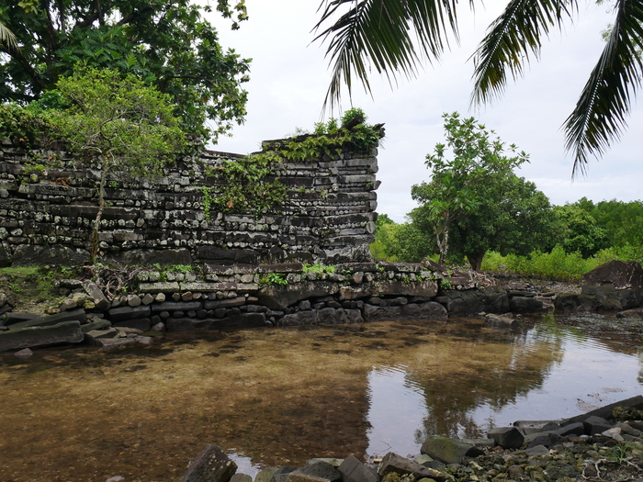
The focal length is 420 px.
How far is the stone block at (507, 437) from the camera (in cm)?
337.1
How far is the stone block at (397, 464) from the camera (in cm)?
267.4
